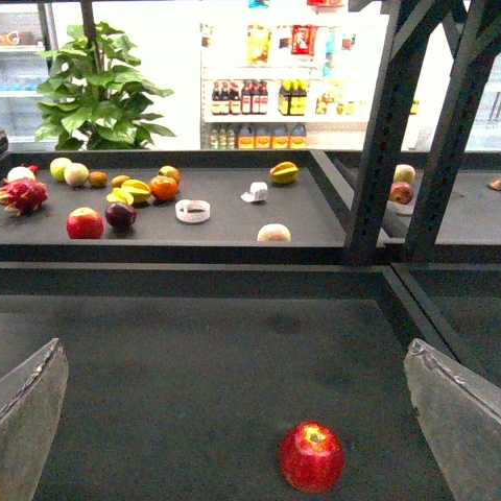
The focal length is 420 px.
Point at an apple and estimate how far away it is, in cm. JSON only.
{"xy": [312, 455], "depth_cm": 48.6}
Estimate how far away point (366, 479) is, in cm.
52.1
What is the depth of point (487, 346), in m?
0.728
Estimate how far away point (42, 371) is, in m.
0.086
